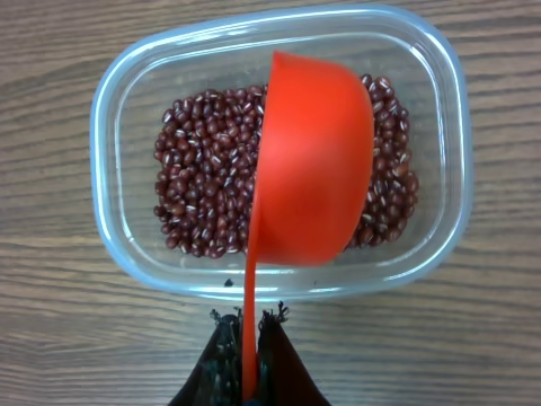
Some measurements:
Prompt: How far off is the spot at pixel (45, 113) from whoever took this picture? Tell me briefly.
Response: In this image, the depth of the spot at pixel (45, 113) is roughly 0.244 metres.

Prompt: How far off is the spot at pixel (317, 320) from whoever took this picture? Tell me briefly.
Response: In this image, the depth of the spot at pixel (317, 320) is roughly 0.220 metres.

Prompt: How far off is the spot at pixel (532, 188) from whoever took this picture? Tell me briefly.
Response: In this image, the depth of the spot at pixel (532, 188) is roughly 0.204 metres.

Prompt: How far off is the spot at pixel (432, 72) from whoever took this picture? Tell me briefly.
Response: In this image, the depth of the spot at pixel (432, 72) is roughly 0.146 metres.

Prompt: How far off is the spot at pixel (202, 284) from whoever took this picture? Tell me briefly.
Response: In this image, the depth of the spot at pixel (202, 284) is roughly 0.157 metres.

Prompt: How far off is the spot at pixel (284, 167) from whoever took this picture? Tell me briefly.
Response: In this image, the depth of the spot at pixel (284, 167) is roughly 0.096 metres.

